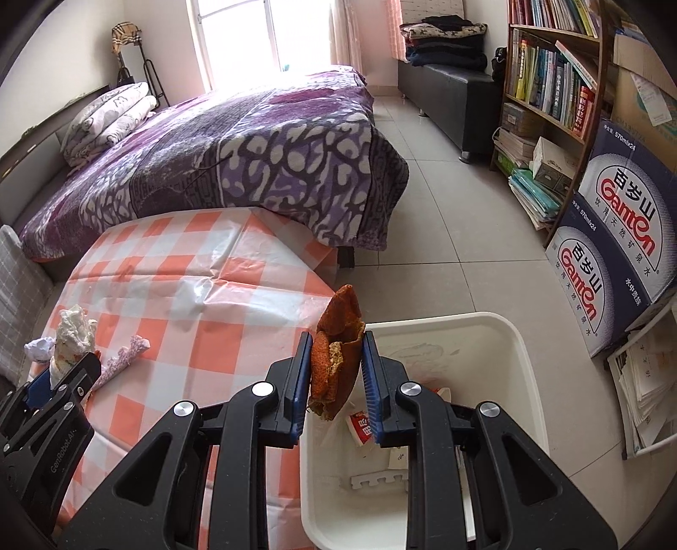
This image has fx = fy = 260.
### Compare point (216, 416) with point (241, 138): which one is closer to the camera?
Should be point (216, 416).

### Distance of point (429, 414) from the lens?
Close to 6.3 centimeters.

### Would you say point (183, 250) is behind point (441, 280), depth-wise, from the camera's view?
no

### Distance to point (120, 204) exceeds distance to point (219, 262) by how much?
Roughly 12.2 centimeters.

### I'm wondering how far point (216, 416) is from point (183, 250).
My estimate is 35.5 centimeters.

